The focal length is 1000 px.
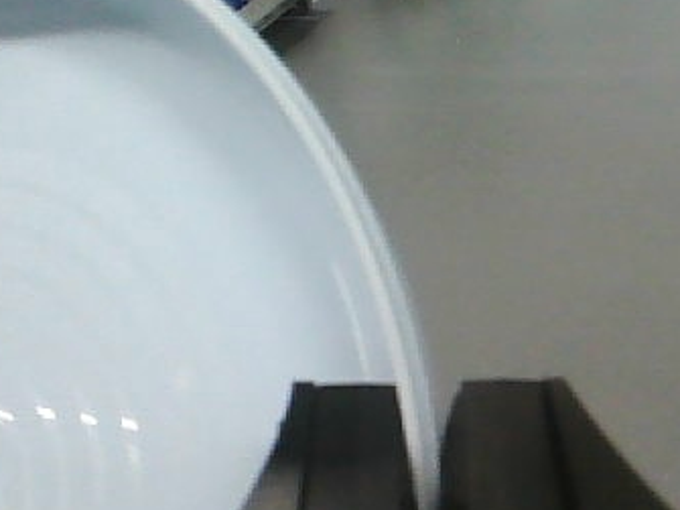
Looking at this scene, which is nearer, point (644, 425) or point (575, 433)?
point (575, 433)

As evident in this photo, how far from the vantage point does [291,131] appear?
13.7 centimetres

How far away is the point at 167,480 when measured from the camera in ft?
0.504

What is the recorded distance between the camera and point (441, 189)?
212.8 centimetres

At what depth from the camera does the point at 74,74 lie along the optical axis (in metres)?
0.161

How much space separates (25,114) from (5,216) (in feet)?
0.055

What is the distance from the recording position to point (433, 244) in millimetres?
1956

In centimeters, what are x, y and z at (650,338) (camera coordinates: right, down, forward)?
(49.4, 13.3, 158.7)

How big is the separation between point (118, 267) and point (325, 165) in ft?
0.146

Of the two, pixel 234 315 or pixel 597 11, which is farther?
pixel 597 11

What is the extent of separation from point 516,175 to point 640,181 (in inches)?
10.32

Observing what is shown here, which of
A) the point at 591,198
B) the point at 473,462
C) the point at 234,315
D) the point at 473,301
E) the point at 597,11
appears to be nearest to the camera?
the point at 473,462

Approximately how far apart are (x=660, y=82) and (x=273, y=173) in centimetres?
234.6

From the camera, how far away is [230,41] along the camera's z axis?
136 millimetres

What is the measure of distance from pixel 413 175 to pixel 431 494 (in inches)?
83.54

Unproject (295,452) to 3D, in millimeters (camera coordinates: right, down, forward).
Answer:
(-4, 19, 101)

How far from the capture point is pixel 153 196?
15.7 centimetres

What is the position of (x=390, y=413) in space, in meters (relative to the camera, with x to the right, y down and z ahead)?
(0.005, 0.016, 0.106)

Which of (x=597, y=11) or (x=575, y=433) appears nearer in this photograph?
(x=575, y=433)

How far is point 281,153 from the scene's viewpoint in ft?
0.463

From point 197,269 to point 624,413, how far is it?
4.594 ft

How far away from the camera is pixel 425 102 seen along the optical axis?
98.89 inches

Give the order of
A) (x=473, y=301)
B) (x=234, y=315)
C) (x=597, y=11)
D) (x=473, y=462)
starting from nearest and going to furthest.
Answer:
(x=473, y=462) → (x=234, y=315) → (x=473, y=301) → (x=597, y=11)
